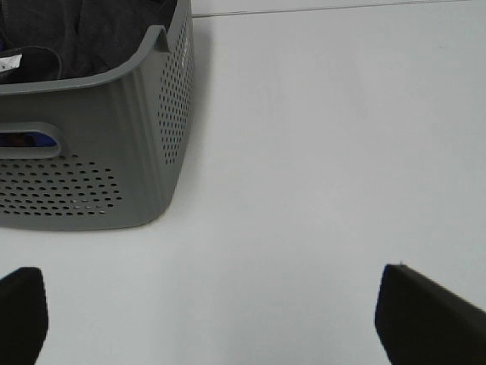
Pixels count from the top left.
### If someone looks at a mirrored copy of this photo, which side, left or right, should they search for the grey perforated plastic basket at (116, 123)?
Right.

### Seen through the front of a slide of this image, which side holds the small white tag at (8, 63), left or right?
Left.

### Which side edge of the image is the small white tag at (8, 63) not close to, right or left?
Right.

